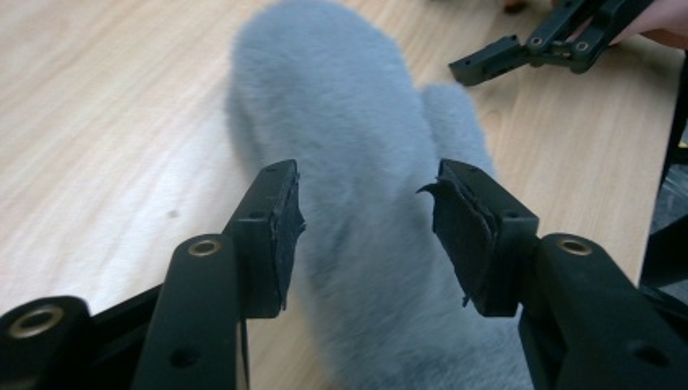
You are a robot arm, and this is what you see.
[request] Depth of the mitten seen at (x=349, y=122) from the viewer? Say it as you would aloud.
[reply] Seven inches.
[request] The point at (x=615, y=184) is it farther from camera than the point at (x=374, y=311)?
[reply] Yes.
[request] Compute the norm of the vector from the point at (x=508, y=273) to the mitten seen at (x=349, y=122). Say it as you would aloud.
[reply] Five inches.
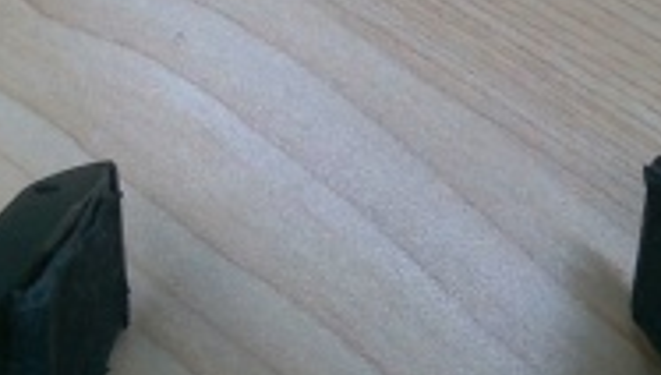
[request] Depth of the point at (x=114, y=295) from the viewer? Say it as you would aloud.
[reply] Four inches.
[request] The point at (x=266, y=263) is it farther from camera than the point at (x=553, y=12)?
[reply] No.
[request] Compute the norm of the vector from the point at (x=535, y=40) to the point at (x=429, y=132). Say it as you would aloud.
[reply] One inch.
